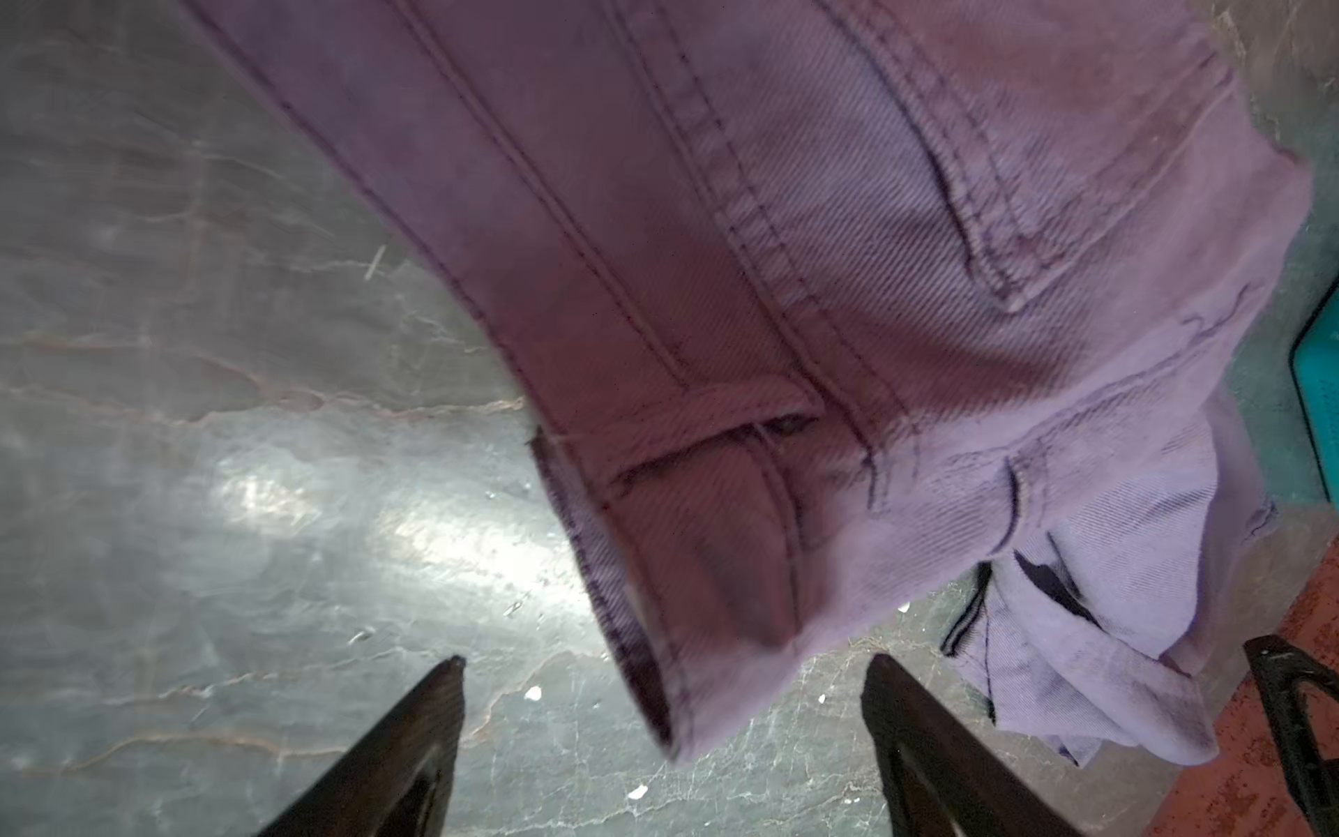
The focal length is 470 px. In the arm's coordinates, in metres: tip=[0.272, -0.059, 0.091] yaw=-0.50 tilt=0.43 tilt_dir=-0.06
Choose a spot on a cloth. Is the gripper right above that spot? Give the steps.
Cloth: pixel (862, 263)
Where the gripper would land: (579, 506)
Offset right in the image: about 0.051 m
Offset up in the image: about 0.076 m
Image right, in the arm's axes = (cos(yaw), sin(yaw)) = (cos(-0.50), sin(-0.50)) = (0.878, -0.479)
Image up, in the arm's axes = (-sin(yaw), cos(yaw)) = (0.479, 0.878)
Move = offset right * image right + offset up * image up = 0.051 * (0.878, -0.479) + 0.076 * (0.479, 0.878) = (0.081, 0.042) m
New position = tip + move = (0.272, -0.059) + (0.081, 0.042) = (0.353, -0.017) m
Distance to move = sqrt(0.081^2 + 0.042^2) = 0.091 m
Lined up (within 0.02 m)? 0.091 >= 0.02, so no
